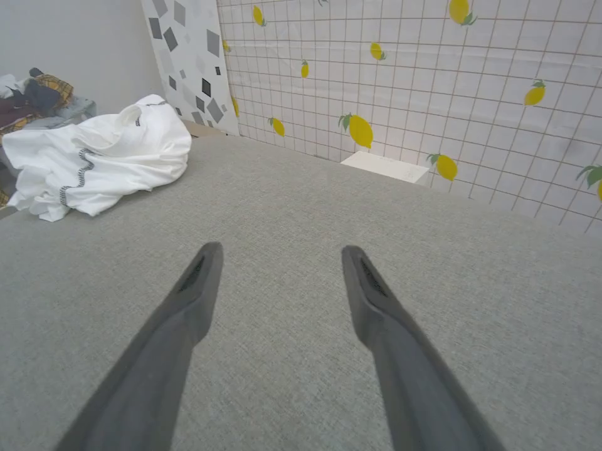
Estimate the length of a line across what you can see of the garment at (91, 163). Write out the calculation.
Real size ~ 21.2 cm
Endpoints: (16, 184), (190, 137)
Size in the image = sqrt((190 - 16)**2 + (184 - 137)**2) = 180 px
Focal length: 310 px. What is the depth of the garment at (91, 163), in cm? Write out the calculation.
Distance from the camera = focal length * real size / size in the image = 310 * 21.2 / 180 = 36.5 cm
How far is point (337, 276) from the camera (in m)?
0.24
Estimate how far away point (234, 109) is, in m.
1.24
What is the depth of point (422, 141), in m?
0.80
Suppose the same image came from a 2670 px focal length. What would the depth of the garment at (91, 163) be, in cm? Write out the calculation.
Distance from the camera = focal length * real size / size in the image = 2670 * 21.2 / 180 = 314.5 cm
